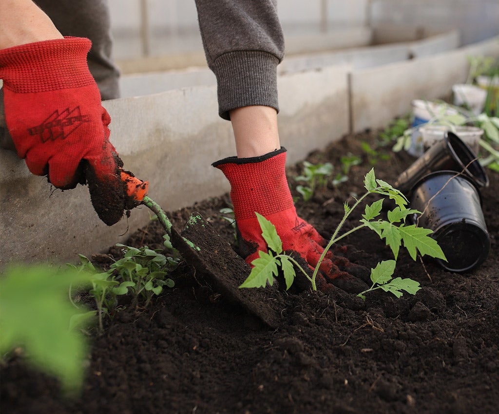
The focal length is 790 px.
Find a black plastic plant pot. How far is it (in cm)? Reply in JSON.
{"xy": [452, 218], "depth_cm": 98.9}
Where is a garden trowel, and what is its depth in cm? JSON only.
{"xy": [209, 256], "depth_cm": 88.4}
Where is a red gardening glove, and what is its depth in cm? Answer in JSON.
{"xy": [276, 208], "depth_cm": 97.1}
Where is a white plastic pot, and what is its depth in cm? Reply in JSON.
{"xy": [458, 131], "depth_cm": 135.1}
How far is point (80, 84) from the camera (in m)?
0.85
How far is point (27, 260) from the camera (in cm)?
90.9
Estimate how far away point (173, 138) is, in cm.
114.0
